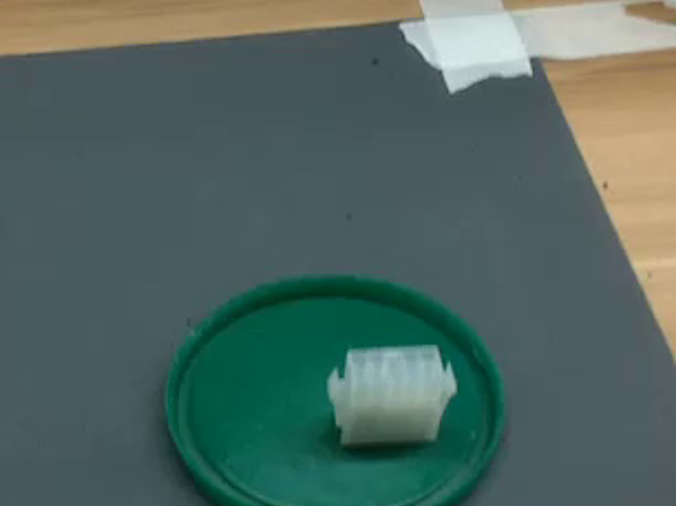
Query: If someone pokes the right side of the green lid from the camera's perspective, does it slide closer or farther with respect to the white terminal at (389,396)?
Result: Farther
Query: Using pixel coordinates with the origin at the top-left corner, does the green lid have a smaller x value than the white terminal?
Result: Yes
